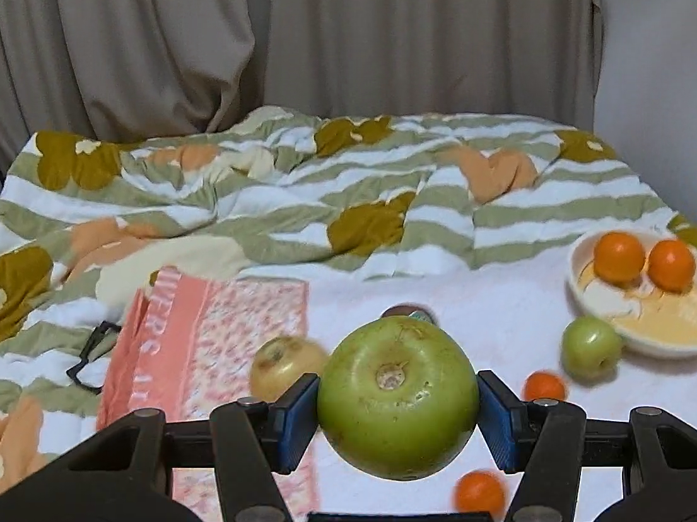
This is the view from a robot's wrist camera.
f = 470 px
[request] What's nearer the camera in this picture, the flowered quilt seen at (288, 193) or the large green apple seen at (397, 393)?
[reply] The large green apple.
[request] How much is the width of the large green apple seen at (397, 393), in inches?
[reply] 1.8 in.
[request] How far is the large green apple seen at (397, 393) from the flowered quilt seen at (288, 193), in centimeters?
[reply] 87.6 cm.
